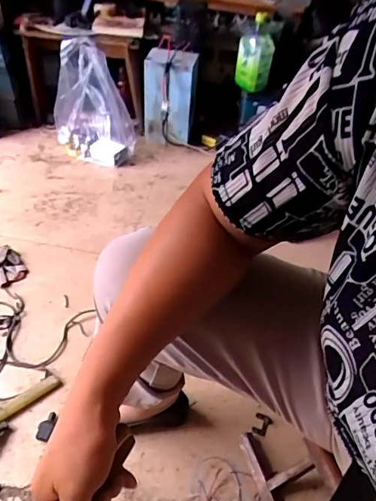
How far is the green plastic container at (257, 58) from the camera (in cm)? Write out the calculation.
Opposite edges: (262, 11), (250, 93)
True size ≈ 26.3 cm
Size in pixels = √((262 - 250)² + (93 - 11)²) = 83 px
Focal length ≈ 420 px
Depth = focal length × true size / size in pixels = 420 × 26.3 / 83 = 133.1 cm
